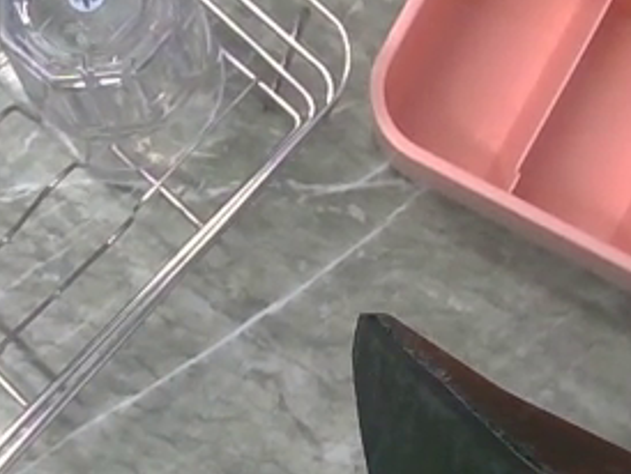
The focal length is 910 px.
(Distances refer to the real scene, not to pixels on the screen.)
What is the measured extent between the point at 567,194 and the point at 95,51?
0.22 meters

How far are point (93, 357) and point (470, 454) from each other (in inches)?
13.04

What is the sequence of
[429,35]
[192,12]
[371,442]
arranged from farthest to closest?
[429,35] → [192,12] → [371,442]

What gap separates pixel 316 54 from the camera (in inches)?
16.61

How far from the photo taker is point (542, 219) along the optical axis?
13.12 inches

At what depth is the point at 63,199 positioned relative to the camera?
0.41 m

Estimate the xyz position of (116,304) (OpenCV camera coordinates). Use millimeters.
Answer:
(-92, 31, 410)

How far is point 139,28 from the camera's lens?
0.989 ft

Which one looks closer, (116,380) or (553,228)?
(553,228)

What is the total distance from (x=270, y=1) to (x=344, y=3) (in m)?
0.03

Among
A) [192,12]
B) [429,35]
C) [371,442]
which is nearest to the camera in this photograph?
[371,442]

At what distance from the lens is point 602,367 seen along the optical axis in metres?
0.41

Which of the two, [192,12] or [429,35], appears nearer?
[192,12]

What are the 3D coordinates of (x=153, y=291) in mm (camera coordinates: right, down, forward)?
(-72, 24, 397)

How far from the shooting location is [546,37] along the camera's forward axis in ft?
1.38

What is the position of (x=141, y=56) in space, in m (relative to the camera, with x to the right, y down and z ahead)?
(-0.059, -0.061, 0.302)

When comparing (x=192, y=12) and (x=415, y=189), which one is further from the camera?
(x=415, y=189)

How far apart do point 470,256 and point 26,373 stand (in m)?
0.21

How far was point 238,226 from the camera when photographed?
1.357 ft

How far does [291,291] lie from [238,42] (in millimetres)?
117

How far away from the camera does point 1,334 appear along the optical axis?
1.330ft

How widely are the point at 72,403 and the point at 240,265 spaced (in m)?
0.10

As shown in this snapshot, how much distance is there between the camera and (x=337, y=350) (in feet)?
1.35
